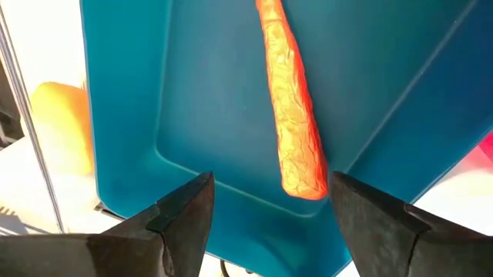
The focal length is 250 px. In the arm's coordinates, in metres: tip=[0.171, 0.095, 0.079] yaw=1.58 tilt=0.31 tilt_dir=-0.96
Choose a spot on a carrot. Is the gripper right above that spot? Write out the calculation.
Carrot: pixel (293, 115)
Going straight down, the gripper lands at: (289, 122)
Error right in the image ≈ 0.002 m
Error up in the image ≈ 0.004 m
Image right, in the arm's axes = (cos(yaw), sin(yaw)) = (cos(1.58), sin(1.58)) = (-0.009, 1.000)
Image up, in the arm's axes = (-sin(yaw), cos(yaw)) = (-1.000, -0.009)
Move = error right × image right + error up × image up = 0.002 × (-0.009, 1.000) + 0.004 × (-1.000, -0.009) = (-0.004, 0.002) m
New position = tip + move = (0.171, 0.095) + (-0.004, 0.002) = (0.167, 0.097) m
Length of the move = √((-0.004)² + 0.002²) = 0.004 m
Lined up (within 0.02 m)? 0.004 < 0.02, so yes
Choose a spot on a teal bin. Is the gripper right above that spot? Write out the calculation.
Teal bin: pixel (193, 92)
Going straight down, the gripper lands at: (289, 122)
Error right in the image ≈ -0.081 m
Error up in the image ≈ 0.005 m
Image right, in the arm's axes = (cos(yaw), sin(yaw)) = (cos(1.58), sin(1.58)) = (-0.009, 1.000)
Image up, in the arm's axes = (-sin(yaw), cos(yaw)) = (-1.000, -0.009)
Move = error right × image right + error up × image up = -0.081 × (-0.009, 1.000) + 0.005 × (-1.000, -0.009) = (-0.004, -0.081) m
New position = tip + move = (0.171, 0.095) + (-0.004, -0.081) = (0.167, 0.014) m
Length of the move = √((-0.004)² + (-0.081)²) = 0.081 m
Lined up (within 0.02 m)? 0.081 ≥ 0.02, so no
